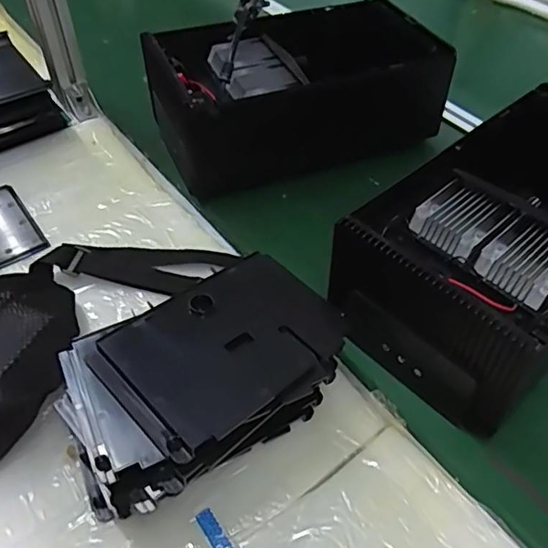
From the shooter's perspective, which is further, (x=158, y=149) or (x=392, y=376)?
(x=158, y=149)

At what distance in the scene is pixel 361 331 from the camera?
0.51 meters

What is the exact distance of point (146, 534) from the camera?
1.404 ft

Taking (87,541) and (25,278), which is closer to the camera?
(87,541)

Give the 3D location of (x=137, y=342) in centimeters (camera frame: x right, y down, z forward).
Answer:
(-10.4, 5.2, 43.7)

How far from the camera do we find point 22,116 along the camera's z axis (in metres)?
0.73

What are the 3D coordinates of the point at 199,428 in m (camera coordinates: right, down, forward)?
(-0.050, 0.105, 0.388)

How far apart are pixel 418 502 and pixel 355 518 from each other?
0.05 meters

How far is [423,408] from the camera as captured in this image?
0.49 m

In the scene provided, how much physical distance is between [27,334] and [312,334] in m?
0.24

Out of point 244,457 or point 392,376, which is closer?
point 244,457

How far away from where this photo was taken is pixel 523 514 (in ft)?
1.44

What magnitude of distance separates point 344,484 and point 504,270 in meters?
0.22

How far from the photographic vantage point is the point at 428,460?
1.501 ft

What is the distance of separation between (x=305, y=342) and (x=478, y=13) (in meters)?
0.99

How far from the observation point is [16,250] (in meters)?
0.62

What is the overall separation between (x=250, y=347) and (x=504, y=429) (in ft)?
0.98

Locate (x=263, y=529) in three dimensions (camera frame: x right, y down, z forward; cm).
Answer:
(-0.7, 19.0, 42.5)

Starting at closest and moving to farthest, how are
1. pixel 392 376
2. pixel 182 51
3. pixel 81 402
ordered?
pixel 81 402 → pixel 392 376 → pixel 182 51

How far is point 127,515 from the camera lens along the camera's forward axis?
0.42 metres

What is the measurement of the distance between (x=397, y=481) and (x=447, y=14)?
109.1 cm

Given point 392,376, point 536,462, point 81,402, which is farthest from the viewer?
point 536,462

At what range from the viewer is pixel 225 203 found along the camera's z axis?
70.4 cm
